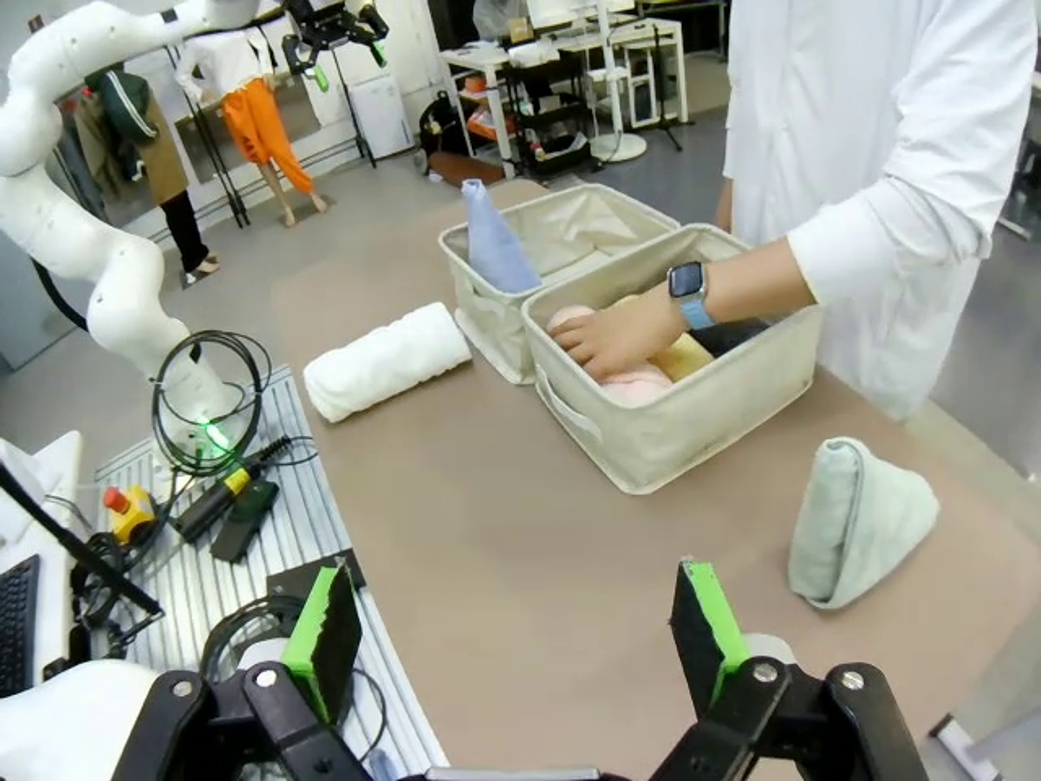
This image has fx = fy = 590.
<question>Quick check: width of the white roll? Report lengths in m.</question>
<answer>0.087 m</answer>
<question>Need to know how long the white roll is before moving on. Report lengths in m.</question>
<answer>0.210 m</answer>
